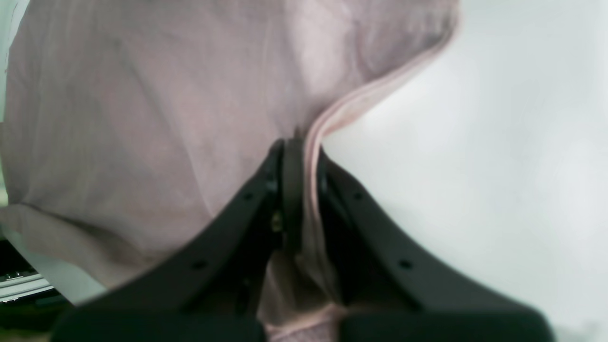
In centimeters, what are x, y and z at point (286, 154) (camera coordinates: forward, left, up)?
(10.3, 0.7, 0.7)

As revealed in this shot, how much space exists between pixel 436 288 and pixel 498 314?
0.01m

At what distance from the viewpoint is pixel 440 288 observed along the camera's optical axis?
0.05 metres

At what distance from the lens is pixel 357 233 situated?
0.230ft

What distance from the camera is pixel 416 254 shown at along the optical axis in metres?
0.06

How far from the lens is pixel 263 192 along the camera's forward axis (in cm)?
8.5

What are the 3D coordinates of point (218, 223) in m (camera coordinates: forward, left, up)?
(0.072, 0.024, -0.014)

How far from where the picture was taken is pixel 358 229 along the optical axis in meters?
0.07

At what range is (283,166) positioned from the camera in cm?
10.0

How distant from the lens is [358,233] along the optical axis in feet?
0.23

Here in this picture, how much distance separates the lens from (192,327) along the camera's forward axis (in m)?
0.04

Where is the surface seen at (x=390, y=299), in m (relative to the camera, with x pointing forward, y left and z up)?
(0.057, -0.019, -0.028)

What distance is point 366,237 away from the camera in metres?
0.07
